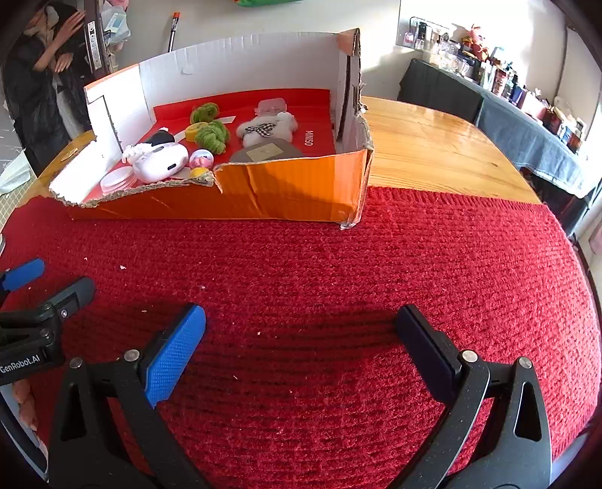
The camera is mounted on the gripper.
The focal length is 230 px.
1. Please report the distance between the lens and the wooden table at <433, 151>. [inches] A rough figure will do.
about 9in
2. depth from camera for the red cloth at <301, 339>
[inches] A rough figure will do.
about 4in
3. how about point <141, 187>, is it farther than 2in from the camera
yes
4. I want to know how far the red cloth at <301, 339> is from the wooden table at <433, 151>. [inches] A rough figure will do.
about 10in
